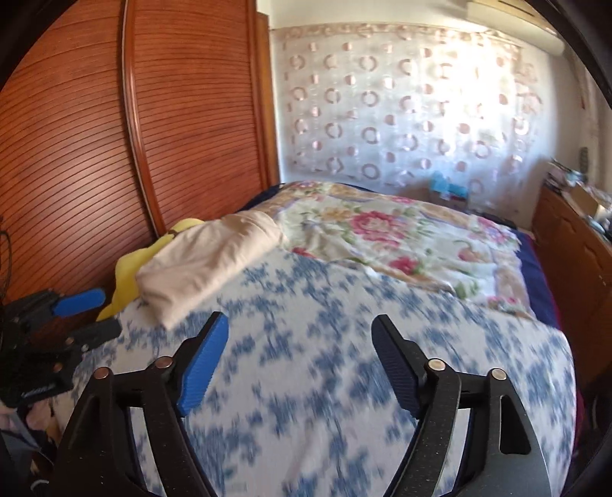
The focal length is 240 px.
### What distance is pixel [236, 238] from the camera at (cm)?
37.9 cm

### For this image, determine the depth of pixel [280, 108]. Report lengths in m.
1.911 m

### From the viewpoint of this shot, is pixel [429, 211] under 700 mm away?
No

